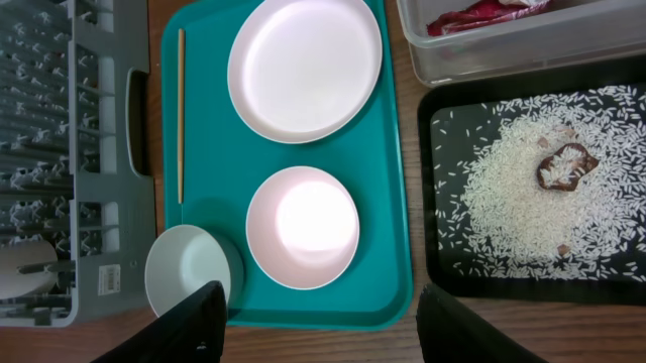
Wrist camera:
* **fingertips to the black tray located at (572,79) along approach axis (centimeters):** 22.7
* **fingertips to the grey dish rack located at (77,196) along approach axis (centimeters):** 24.4
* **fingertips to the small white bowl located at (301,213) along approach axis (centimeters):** 23.8
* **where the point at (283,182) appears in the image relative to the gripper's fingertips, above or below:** above
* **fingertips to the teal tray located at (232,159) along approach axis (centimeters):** 31.1
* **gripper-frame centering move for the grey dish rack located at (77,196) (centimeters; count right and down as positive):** (-27.0, +9.3)
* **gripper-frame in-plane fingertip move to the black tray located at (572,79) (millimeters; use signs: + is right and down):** (+222, -34)
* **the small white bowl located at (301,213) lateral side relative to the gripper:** left
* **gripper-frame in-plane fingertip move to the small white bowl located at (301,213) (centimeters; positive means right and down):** (-2.2, +11.0)
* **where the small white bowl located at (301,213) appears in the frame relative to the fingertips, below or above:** above
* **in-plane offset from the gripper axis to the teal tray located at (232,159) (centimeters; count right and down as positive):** (-11.2, +7.6)
